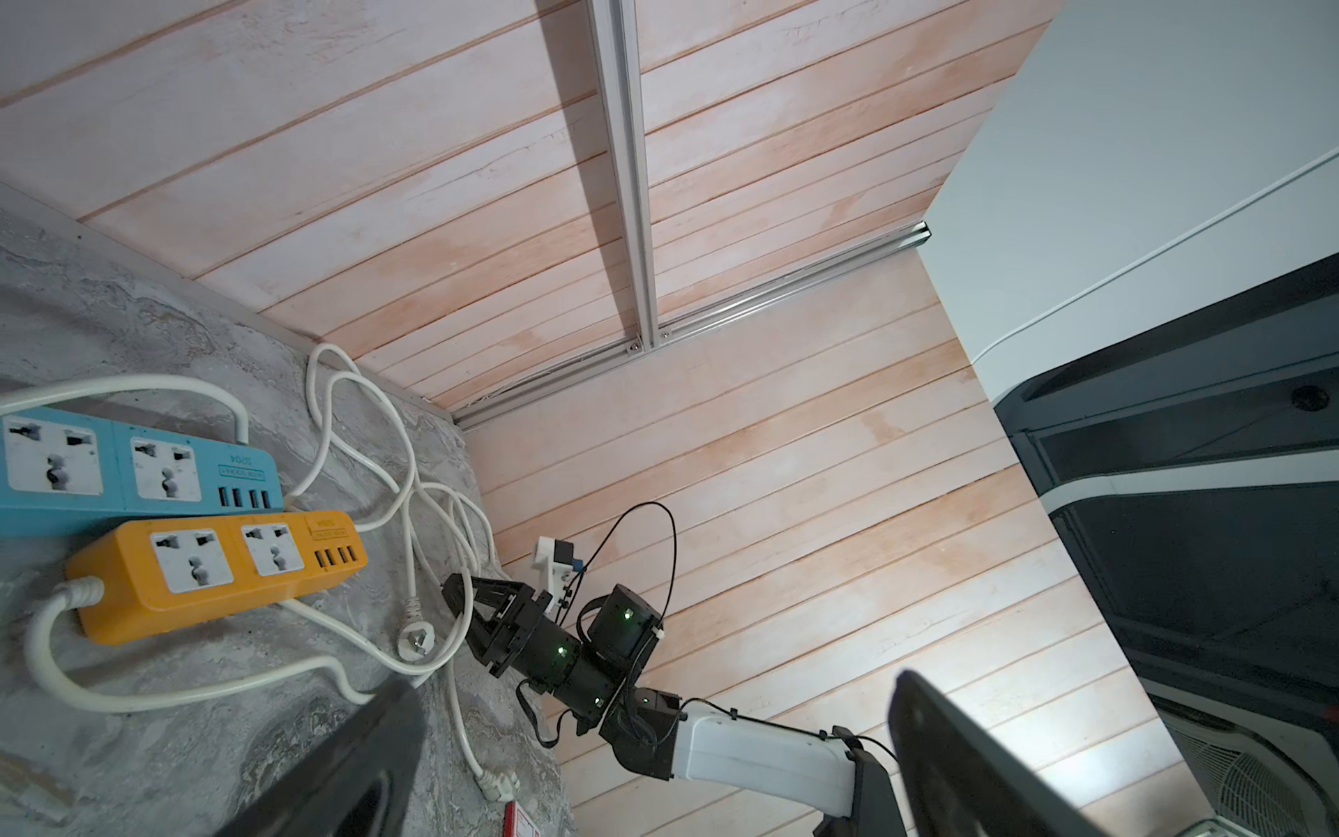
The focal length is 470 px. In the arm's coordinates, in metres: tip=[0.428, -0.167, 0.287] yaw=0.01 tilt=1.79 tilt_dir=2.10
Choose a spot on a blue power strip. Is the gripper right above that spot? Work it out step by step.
Blue power strip: pixel (130, 472)
Going straight down, the gripper lands: below the picture
Gap right in the picture ≈ -0.157 m
Gap up in the picture ≈ 0.150 m
Picture right, in the arm's axes = (cos(yaw), sin(yaw)) = (cos(0.01), sin(0.01)) = (1.000, 0.010)
Picture up, in the arm's axes = (-sin(yaw), cos(yaw)) = (-0.010, 1.000)
Move = gap right · picture right + gap up · picture up = -0.157 · (1.000, 0.010) + 0.150 · (-0.010, 1.000) = (-0.159, 0.148) m
Target = tip + move = (0.428, -0.167) + (-0.159, 0.148) = (0.269, -0.019) m
Distance to move = √((-0.159)² + 0.148²) = 0.217 m
Lined up (within 0.02 m)? 0.217 ≥ 0.02, so no
